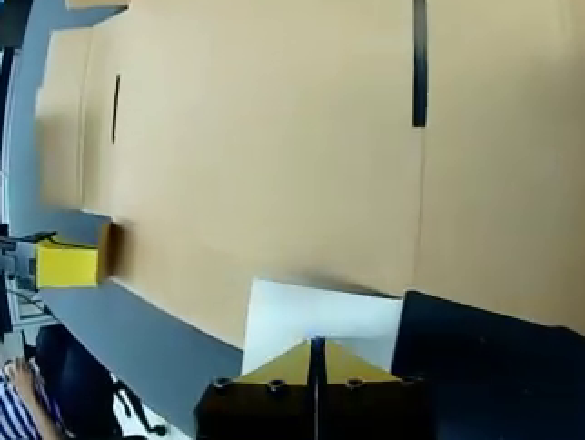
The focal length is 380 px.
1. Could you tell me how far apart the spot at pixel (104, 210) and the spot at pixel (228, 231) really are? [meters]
About 0.125 m apart.
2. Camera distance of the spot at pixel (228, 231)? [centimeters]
Approximately 14.8 cm.
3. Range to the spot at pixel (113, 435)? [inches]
Roughly 48.5 in from the viewpoint.
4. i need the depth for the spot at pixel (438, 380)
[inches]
Roughly 3.8 in.
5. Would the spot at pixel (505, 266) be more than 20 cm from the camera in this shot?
no
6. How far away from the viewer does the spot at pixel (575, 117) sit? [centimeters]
Somewhere near 7.1 cm.
